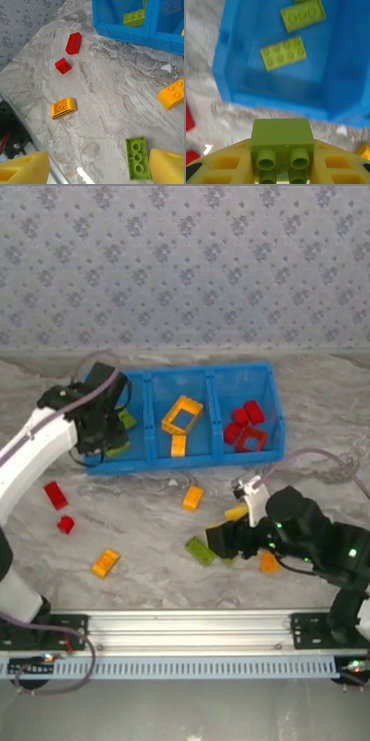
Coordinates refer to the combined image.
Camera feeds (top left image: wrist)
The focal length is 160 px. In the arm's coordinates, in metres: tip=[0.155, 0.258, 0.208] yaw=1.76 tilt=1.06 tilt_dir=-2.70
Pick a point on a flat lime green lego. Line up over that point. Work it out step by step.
Flat lime green lego: at (138, 157)
Spot straight below the gripper: (150, 181)
Error right in the image ≈ -0.010 m
Error up in the image ≈ 0.032 m
Image right, in the arm's axes = (cos(yaw), sin(yaw)) = (cos(1.76), sin(1.76)) = (-0.188, 0.982)
Image up, in the arm's axes = (-sin(yaw), cos(yaw)) = (-0.982, -0.188)
Move = error right · image right + error up · image up = -0.010 · (-0.188, 0.982) + 0.032 · (-0.982, -0.188) = (-0.030, -0.016) m
Goal = tip + move = (0.155, 0.258) + (-0.030, -0.016) = (0.125, 0.242) m
Distance to move = √((-0.030)² + (-0.016)²) = 0.034 m
Lined up already (within 0.02 m)? 0.034 ≥ 0.02, so no
